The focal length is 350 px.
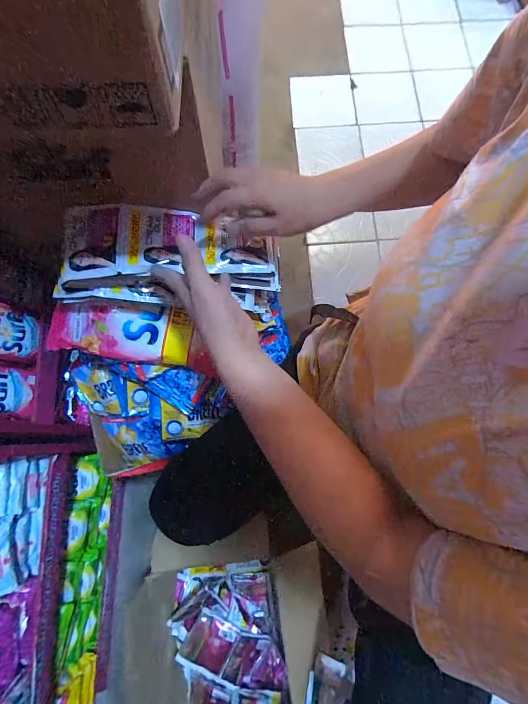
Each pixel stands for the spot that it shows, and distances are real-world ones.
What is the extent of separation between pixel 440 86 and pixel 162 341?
4.114 feet

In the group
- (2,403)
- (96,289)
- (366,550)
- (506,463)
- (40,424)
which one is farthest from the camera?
(40,424)

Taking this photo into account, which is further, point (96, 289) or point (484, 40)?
point (484, 40)

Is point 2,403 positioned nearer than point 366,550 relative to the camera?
No

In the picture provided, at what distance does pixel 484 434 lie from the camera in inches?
6.77

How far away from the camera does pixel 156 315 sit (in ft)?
1.553

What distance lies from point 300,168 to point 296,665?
1.185 meters

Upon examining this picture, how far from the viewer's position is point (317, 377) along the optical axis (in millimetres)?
427

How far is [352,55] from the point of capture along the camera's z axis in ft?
3.618

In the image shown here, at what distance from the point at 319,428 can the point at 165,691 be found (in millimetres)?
853

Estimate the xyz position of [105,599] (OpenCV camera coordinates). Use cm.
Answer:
(-33.9, 53.0, 74.5)

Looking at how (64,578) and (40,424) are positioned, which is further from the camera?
(64,578)

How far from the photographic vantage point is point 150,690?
0.742m

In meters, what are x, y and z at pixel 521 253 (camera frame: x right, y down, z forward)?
(0.120, -0.046, 0.162)

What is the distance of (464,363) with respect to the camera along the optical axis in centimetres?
19.2

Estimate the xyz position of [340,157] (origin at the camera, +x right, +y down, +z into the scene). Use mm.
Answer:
(239, -608, 1085)

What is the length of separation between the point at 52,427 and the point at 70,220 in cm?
33.6

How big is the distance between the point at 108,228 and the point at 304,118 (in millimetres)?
916

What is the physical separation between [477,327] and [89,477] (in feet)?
2.500

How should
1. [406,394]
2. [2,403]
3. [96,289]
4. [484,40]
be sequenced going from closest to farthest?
[406,394] < [96,289] < [2,403] < [484,40]

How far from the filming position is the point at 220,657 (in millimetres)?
642

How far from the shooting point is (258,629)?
708 millimetres

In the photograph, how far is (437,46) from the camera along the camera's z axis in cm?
113.0
